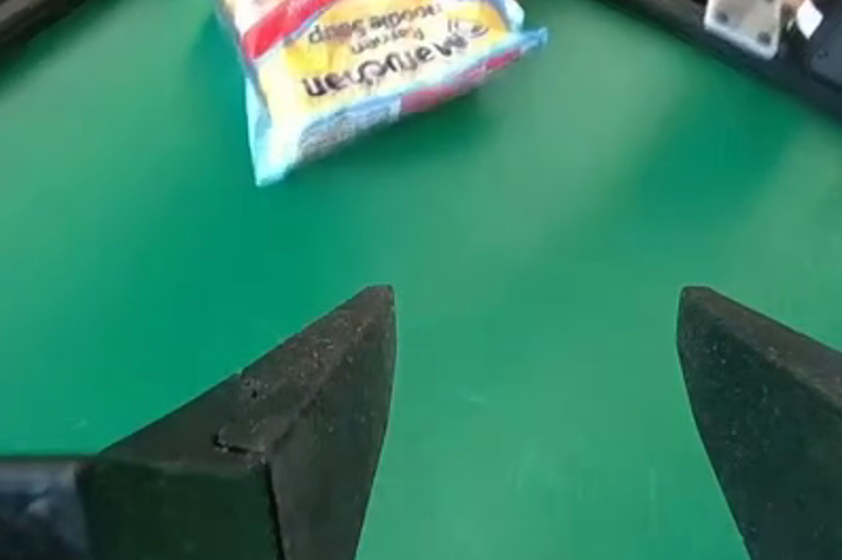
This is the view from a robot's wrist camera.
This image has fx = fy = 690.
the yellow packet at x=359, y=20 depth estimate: 30.7 cm.
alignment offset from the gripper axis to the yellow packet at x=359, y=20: 6.3 cm to the left, 2.4 cm up.
